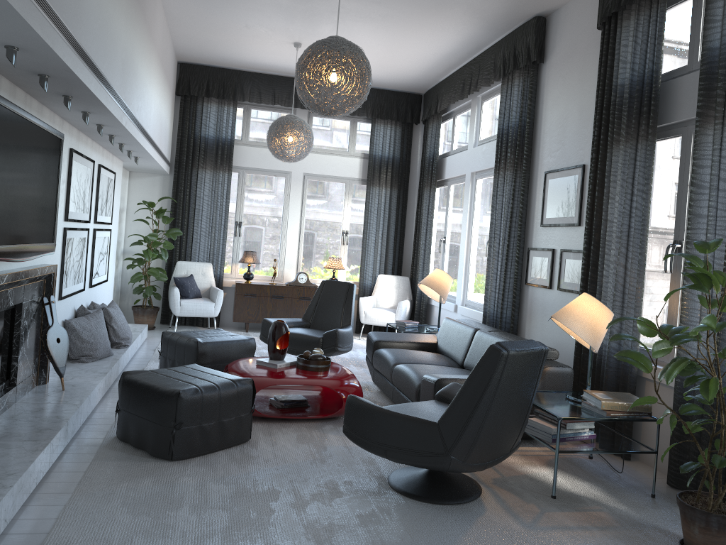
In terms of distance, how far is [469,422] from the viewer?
2.75 meters

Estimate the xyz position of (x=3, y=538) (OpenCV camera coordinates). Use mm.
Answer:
(-1344, 1091, 2352)

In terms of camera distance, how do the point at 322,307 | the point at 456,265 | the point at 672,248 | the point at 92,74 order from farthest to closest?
the point at 456,265 > the point at 322,307 > the point at 672,248 > the point at 92,74

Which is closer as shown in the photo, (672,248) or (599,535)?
(599,535)

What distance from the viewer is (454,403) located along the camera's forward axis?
2794 mm

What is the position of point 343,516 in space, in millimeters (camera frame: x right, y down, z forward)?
(-85, 1178, 2753)

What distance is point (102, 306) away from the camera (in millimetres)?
5680

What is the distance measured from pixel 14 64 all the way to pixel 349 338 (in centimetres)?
373

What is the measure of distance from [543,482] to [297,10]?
451 centimetres

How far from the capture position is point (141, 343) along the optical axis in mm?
6344

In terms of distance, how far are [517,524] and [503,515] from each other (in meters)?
0.10

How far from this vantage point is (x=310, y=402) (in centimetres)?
461

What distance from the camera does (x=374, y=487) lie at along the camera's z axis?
3101mm

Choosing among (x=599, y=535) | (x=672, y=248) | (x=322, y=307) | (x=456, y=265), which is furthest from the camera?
(x=456, y=265)

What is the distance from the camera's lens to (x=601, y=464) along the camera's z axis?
375 cm

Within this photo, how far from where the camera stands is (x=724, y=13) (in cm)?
332

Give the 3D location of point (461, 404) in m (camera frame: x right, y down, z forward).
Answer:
(0.44, 0.69, 2.77)

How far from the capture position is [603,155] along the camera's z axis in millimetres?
4327

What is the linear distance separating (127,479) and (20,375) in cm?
113

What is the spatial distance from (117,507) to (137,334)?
3.66 m

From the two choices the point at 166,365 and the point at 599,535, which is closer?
the point at 599,535

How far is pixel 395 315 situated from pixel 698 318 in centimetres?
461

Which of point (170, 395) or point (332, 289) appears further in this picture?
point (332, 289)
